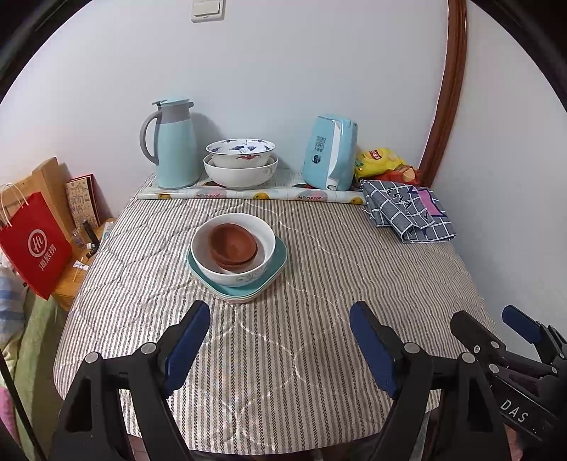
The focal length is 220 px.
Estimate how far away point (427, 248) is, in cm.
46.1
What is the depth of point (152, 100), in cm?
45.6
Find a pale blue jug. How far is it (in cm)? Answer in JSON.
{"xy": [176, 157], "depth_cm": 47.5}
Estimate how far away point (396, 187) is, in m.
0.513
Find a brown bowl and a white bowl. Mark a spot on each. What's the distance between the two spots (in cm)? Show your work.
Brown bowl: at (233, 247), depth ~ 32.2 cm
White bowl: at (264, 237), depth ~ 33.1 cm
Offset across the image ~ 4.9 cm
Depth offset = 33.1 - 32.2 = 0.9 cm
Total distance = sqrt(offset across the image**2 + depth offset**2) = sqrt(4.9**2 + 0.9**2) = 5.0 cm
